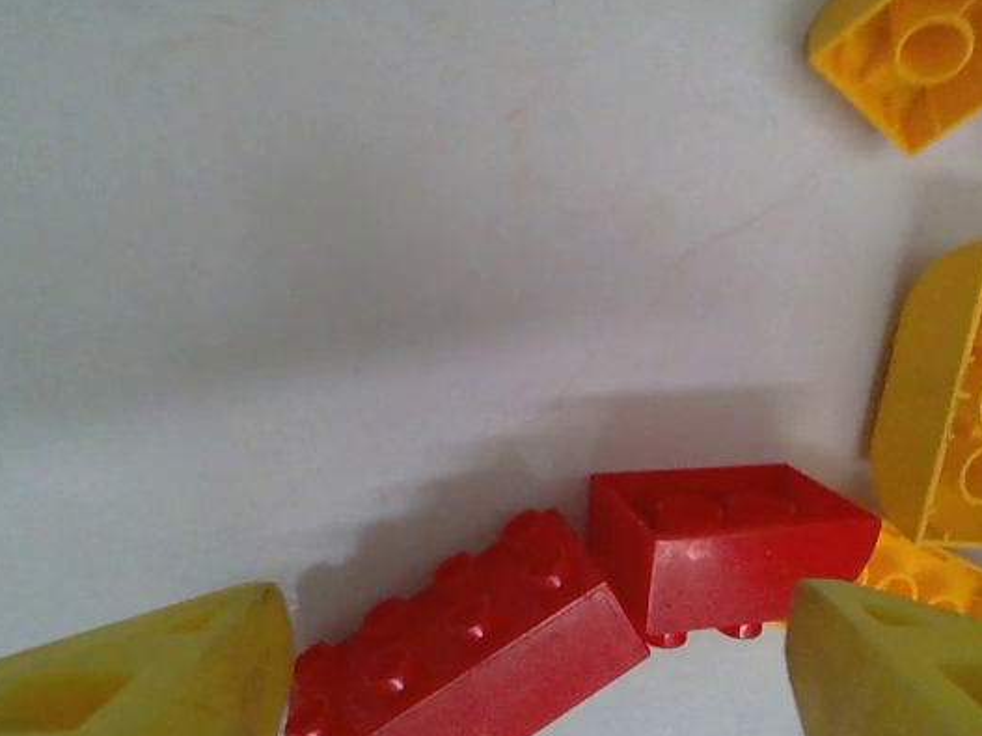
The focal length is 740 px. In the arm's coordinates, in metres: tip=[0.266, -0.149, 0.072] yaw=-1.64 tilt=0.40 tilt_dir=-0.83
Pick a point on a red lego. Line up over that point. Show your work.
Red lego: pixel (453, 673)
Going straight down, the gripper lands at: (459, 478)
Gap right in the picture ≈ -0.007 m
Gap up in the picture ≈ -0.025 m
Picture right, in the arm's axes = (cos(yaw), sin(yaw)) = (cos(-1.64), sin(-1.64)) = (-0.069, -0.998)
Picture up, in the arm's axes = (-sin(yaw), cos(yaw)) = (0.998, -0.069)
Move = gap right × picture right + gap up × picture up = -0.007 × (-0.069, -0.998) + (-0.025) × (0.998, -0.069) = (-0.024, 0.009) m
Target = tip + move = (0.266, -0.149) + (-0.024, 0.009) = (0.242, -0.140) m
Distance to move = √((-0.024)² + 0.009²) = 0.026 m
Lined up already (within 0.02 m)? 0.026 ≥ 0.02, so no
